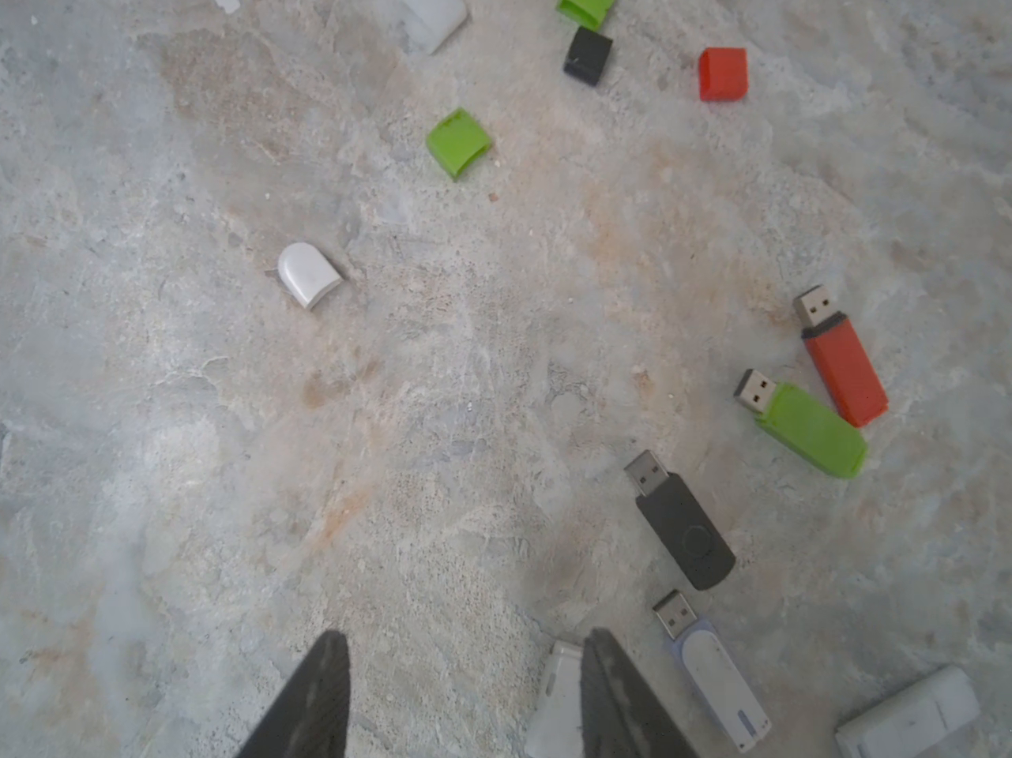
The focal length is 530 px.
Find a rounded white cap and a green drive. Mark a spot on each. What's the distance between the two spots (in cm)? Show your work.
Rounded white cap: at (310, 275), depth ≈ 19.7 cm
Green drive: at (810, 425), depth ≈ 20.9 cm
Difference in the image plane ≈ 20.0 cm
Depth difference = 20.9 − 19.7 = 1.2 cm
Distance = √(difference in the image plane² + depth difference²) = √(20.0² + 1.2²) = 20.0 cm
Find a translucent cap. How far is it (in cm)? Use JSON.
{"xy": [432, 12], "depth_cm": 20.8}
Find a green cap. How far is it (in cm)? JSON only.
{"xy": [458, 144], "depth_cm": 20.1}
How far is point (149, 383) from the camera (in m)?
0.191
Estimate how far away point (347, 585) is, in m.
0.195
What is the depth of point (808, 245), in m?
0.222
